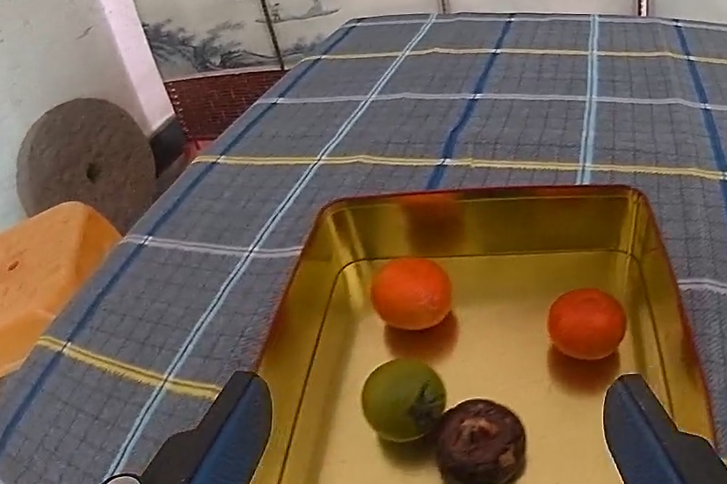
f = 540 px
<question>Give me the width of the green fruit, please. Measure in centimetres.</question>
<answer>Approx. 3.6 centimeters</answer>
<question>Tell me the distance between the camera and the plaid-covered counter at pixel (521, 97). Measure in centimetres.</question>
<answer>Approx. 46.4 centimeters</answer>
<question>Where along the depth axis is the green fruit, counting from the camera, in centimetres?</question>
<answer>Approx. 21.6 centimeters</answer>
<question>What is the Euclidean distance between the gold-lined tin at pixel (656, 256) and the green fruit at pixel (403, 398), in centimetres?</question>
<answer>Approx. 13.4 centimeters</answer>
